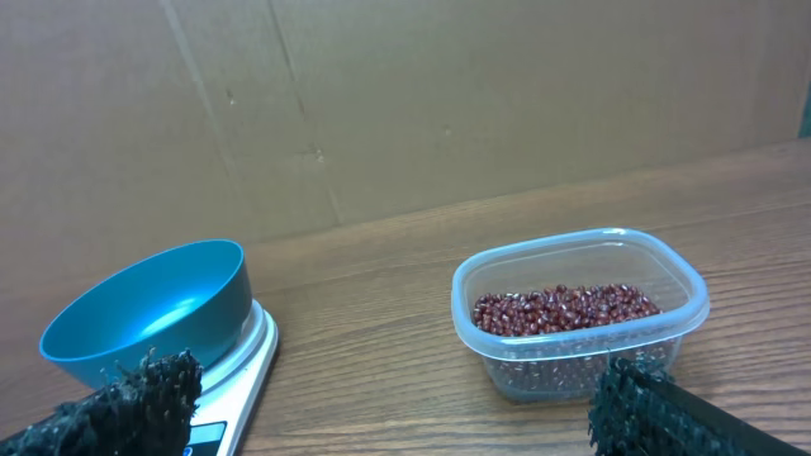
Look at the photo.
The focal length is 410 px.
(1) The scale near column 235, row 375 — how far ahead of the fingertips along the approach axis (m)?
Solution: 0.194 meters.
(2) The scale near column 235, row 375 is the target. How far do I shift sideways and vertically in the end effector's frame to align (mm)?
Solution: Left: 145 millimeters, down: 192 millimeters.
